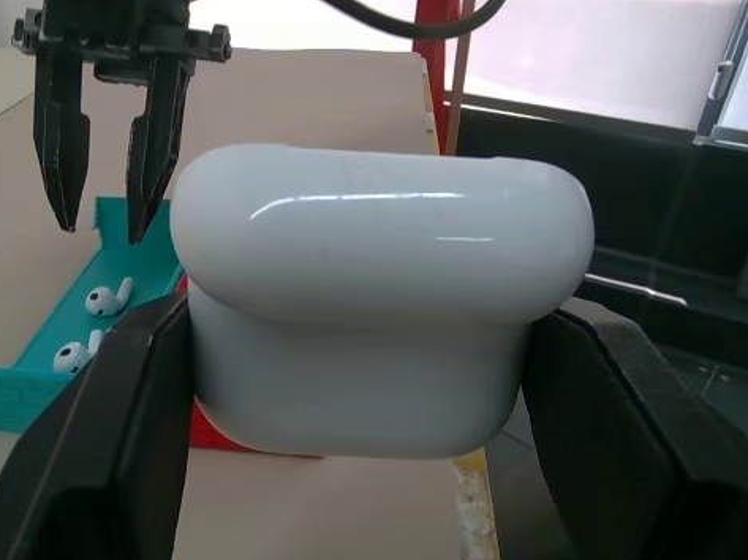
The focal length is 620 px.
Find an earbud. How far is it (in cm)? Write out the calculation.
Location: (102, 302)
Edge pixels: (85, 308), (130, 293)
Apparent size = √((130 − 85)² + (308 − 293)²) = 47 px
Real size ≈ 2.4 cm
Distance from the camera = focal length × real size ÷ apparent size = 620 × 2.4 ÷ 47 = 31.7 cm
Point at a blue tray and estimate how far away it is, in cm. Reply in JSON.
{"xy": [7, 397], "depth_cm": 23.4}
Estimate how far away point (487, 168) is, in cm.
7.8
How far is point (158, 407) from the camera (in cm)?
7.3
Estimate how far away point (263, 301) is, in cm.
7.7
